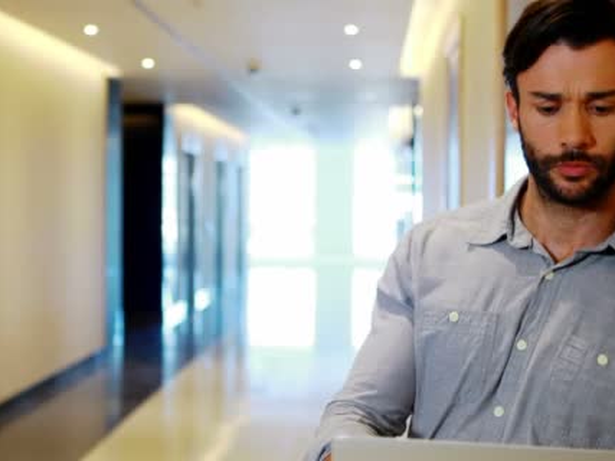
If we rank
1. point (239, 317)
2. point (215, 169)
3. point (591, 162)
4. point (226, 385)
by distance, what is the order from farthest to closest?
point (215, 169)
point (239, 317)
point (226, 385)
point (591, 162)

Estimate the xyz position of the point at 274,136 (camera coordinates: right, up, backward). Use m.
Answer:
(-0.69, 1.97, -18.34)

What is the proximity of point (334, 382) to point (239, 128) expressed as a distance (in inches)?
377

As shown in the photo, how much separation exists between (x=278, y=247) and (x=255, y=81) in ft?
54.7

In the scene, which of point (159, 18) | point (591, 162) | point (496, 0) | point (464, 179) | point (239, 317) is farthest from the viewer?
point (239, 317)

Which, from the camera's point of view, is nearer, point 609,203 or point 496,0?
point 609,203

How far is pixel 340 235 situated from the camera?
85.4 ft

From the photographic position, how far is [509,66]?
1.47 metres

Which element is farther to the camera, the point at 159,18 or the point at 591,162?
the point at 159,18

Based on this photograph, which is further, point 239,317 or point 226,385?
point 239,317

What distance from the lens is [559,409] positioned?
1361 millimetres

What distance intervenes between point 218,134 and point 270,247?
1057 centimetres

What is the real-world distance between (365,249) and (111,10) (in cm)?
2021

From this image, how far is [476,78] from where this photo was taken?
467 centimetres

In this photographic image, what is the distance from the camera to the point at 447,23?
21.3 ft

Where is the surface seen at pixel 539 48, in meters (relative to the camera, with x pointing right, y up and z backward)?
(0.37, 0.29, -1.39)

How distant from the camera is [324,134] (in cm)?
1806

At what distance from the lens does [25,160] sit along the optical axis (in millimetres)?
7323

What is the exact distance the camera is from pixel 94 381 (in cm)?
812

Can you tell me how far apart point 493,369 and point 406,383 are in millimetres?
165

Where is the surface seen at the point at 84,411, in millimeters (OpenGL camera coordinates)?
(-1738, -1409, -6896)

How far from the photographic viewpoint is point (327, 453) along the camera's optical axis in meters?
1.37

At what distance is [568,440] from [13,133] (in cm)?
645
